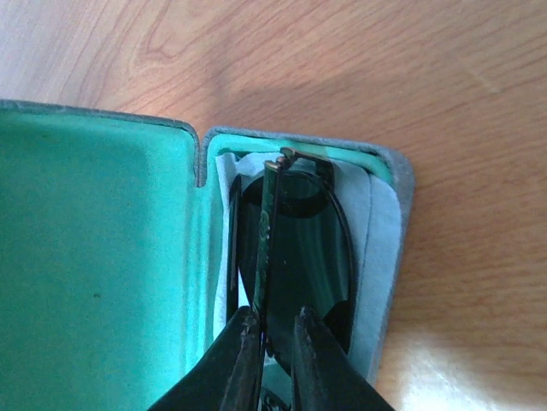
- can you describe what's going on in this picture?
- an open case with a green lining sits on a wooden surface, with a pair of dark sunglasses and a pale cloth inside it. black gripper fingers reach in from the bottom of the view, right by the sunglasses.
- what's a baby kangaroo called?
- a joey
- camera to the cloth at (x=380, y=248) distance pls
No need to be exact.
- roughly 8 centimeters
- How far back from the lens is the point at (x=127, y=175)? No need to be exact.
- roughly 10 centimeters
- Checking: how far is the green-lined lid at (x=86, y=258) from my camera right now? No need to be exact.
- roughly 10 centimeters
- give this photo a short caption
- gripper reaching for sunglasses in an open case
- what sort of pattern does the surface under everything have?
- it has a brown wood grain with wavy, streaky lines.
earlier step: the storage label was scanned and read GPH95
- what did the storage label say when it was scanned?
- gph95
